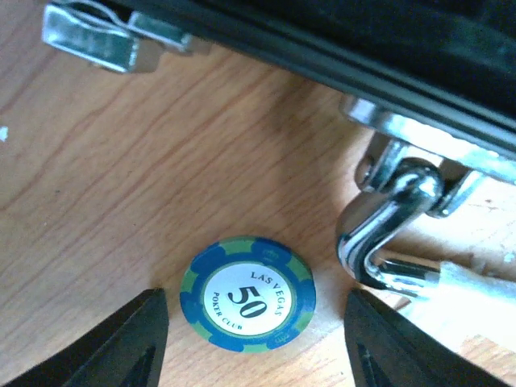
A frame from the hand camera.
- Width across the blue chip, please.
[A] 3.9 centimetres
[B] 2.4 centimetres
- A
